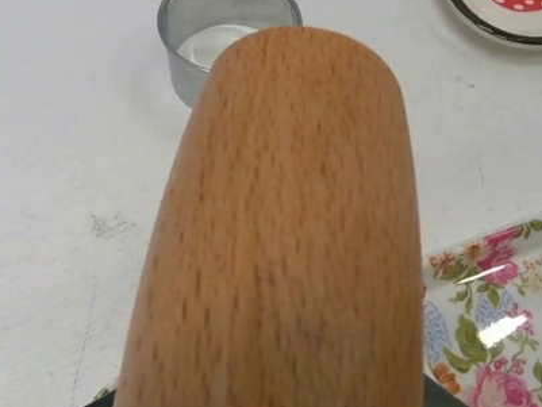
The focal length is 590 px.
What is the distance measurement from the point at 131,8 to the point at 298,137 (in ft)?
0.982

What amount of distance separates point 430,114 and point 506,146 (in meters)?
0.044

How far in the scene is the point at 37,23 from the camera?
0.335 m

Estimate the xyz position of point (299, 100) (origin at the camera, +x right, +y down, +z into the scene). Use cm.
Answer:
(0.4, -1.3, 7.6)

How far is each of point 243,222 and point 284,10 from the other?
0.259m

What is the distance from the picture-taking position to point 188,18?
1.046ft

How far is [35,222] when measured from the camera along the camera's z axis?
275mm

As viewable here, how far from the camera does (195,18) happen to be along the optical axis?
12.72 inches

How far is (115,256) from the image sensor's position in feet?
0.878

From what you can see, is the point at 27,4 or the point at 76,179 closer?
the point at 76,179

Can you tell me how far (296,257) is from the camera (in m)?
0.061

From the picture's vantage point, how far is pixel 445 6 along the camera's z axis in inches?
13.98

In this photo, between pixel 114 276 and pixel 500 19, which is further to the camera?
pixel 500 19

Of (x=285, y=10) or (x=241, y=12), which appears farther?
(x=241, y=12)

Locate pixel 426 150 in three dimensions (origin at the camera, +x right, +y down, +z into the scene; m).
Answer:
(0.081, -0.027, 0.303)

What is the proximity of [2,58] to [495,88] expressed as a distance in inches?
10.45

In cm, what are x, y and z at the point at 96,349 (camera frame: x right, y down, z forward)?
(-7.2, 6.1, 24.6)

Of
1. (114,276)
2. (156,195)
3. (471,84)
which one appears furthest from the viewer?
(471,84)

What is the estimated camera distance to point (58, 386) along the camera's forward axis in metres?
0.238

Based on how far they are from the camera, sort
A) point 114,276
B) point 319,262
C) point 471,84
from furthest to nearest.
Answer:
point 471,84, point 114,276, point 319,262

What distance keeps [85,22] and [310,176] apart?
303mm

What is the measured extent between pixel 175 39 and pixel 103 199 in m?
0.095

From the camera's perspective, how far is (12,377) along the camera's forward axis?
240 millimetres
